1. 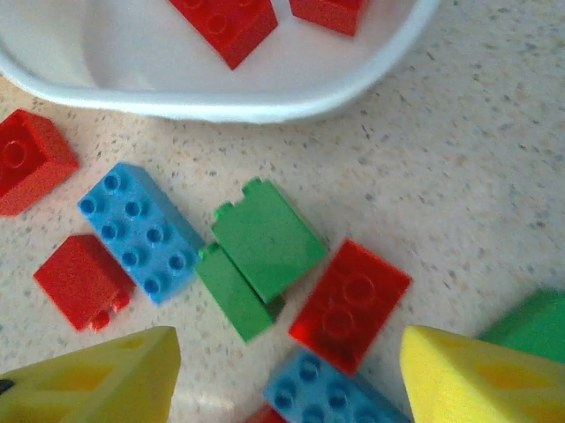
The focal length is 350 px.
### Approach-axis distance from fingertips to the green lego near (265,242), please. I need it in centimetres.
5.0 cm

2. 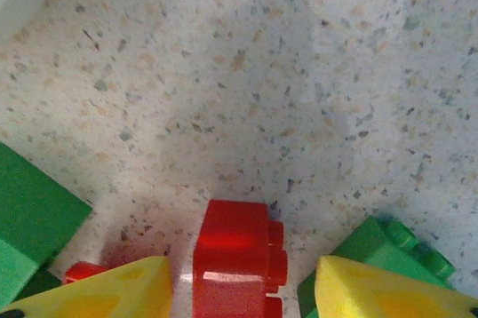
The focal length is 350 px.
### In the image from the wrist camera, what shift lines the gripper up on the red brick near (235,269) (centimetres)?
left 0.2 cm, up 0.3 cm

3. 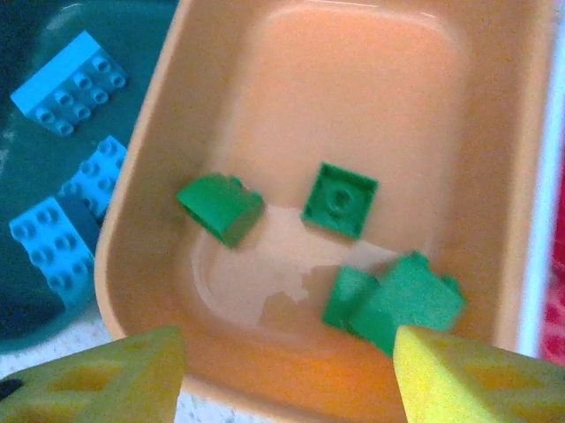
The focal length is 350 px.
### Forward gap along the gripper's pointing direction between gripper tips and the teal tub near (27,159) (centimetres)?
16.3 cm

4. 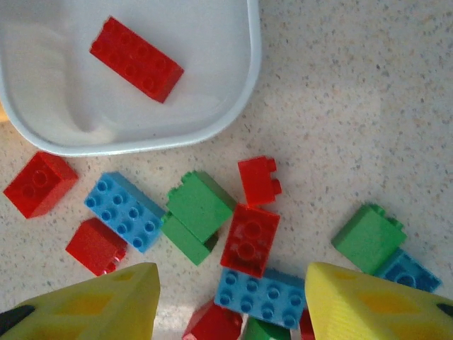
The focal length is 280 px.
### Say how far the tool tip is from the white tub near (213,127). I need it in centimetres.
8.3 cm

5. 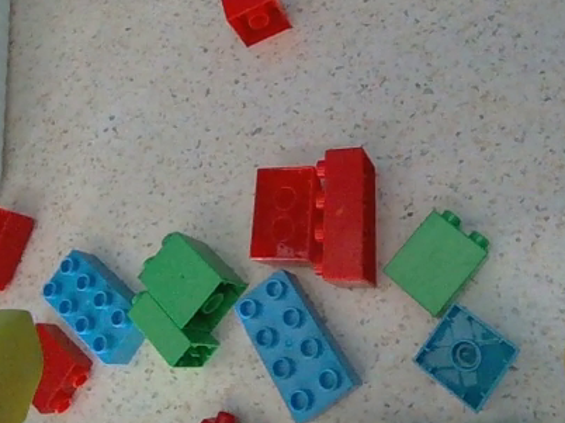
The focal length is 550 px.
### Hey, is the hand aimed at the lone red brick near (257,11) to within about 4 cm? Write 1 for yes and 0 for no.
1

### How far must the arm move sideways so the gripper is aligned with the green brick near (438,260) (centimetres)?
right 6.5 cm

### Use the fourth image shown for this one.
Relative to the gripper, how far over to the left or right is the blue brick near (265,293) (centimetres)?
right 2.6 cm

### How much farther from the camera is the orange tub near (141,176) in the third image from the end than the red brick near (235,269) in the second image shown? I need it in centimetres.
6.5 cm

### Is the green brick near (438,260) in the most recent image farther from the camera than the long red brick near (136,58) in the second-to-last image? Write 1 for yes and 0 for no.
1

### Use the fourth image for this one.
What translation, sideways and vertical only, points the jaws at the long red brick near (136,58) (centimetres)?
left 6.9 cm, up 5.8 cm

